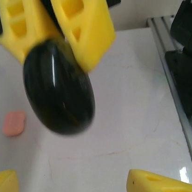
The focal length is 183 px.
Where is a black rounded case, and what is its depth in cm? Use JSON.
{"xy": [57, 88], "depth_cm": 7.2}
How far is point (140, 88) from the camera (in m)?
0.395
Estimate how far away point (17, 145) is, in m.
0.359
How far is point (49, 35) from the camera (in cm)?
11.6
